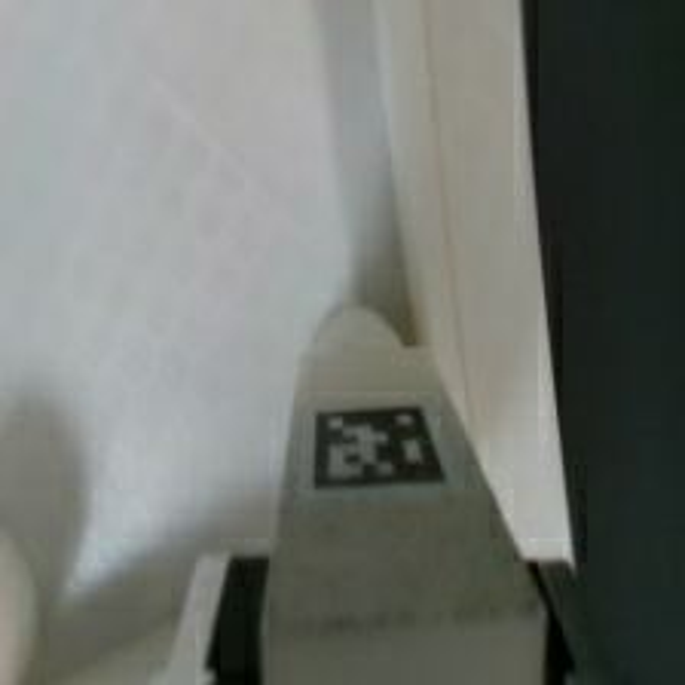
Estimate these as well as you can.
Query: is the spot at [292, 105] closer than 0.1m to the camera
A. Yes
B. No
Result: B. No
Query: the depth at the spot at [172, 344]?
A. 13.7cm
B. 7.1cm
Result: A. 13.7cm
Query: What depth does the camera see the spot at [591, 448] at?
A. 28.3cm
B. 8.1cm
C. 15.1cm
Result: C. 15.1cm
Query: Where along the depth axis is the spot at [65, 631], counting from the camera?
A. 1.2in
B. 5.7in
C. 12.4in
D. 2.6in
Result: B. 5.7in
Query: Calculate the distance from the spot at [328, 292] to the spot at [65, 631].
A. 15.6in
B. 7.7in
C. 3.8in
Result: C. 3.8in
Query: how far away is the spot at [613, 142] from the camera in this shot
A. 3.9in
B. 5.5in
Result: B. 5.5in
